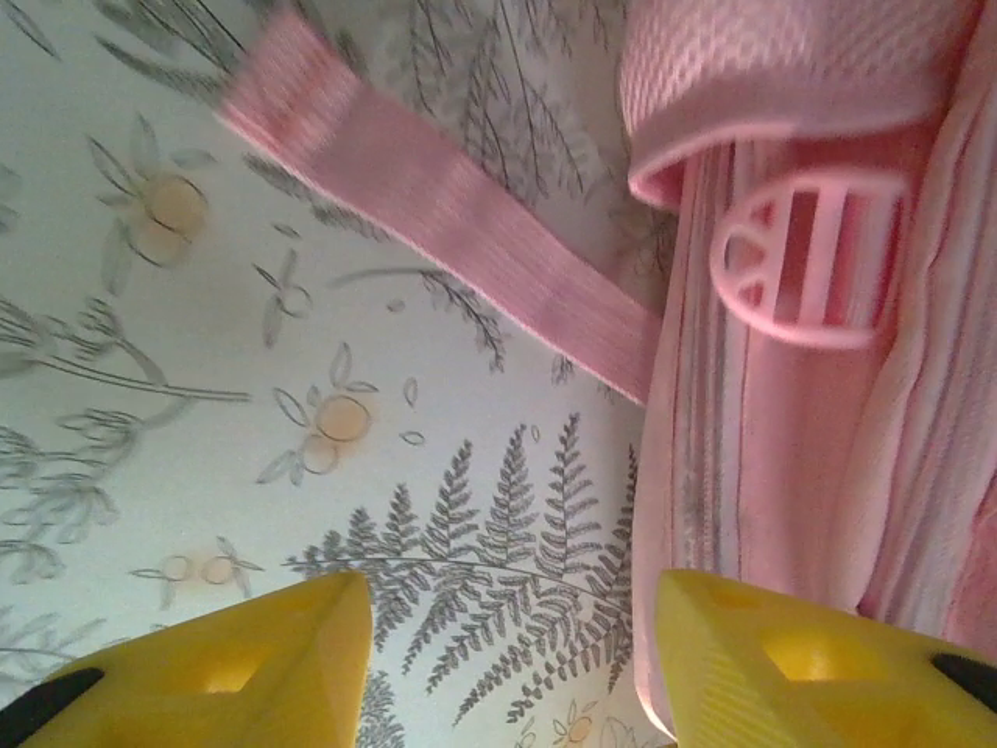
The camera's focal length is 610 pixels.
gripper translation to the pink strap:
Left 37 mm, then up 61 mm, then forward 70 mm.
